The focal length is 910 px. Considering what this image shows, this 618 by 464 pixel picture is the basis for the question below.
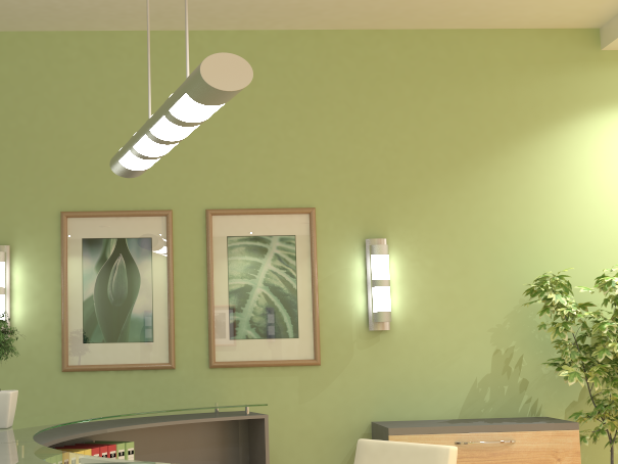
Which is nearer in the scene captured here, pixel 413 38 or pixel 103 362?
pixel 103 362

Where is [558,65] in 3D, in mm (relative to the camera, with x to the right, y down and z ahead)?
(1629, -1089, 6177)

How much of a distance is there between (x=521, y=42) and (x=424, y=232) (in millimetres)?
1435

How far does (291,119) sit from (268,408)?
1846 mm

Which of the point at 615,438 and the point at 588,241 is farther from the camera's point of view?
the point at 588,241

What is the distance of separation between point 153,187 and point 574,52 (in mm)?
2913

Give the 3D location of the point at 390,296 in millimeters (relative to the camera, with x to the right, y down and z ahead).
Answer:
(515, 413, 5815)

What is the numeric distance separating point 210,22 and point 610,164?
2752 millimetres

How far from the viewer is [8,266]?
5.46 m

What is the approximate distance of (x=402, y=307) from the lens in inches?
229

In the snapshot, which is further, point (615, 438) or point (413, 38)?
point (413, 38)

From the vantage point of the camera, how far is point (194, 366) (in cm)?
558

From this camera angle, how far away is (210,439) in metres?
5.14

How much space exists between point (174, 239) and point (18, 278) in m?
1.00

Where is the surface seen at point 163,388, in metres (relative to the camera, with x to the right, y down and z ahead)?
(-0.90, 0.97, 5.53)

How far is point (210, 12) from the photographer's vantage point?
18.3 ft

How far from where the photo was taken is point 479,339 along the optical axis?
586 centimetres

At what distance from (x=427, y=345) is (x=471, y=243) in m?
0.72

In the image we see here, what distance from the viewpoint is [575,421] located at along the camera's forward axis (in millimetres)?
5764

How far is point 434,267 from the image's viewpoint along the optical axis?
588 cm

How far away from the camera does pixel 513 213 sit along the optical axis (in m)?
6.00
